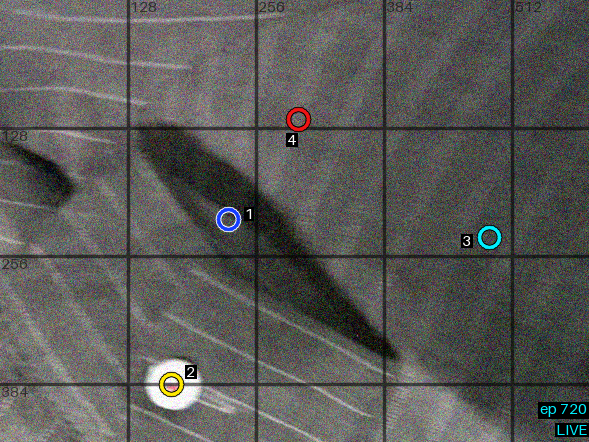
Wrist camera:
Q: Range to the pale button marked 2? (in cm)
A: 12.4 cm
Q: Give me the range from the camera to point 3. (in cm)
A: 14.5 cm
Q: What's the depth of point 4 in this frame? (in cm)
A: 14.8 cm
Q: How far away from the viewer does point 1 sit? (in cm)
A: 14.6 cm
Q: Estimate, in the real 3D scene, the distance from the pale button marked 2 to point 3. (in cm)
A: 8.9 cm
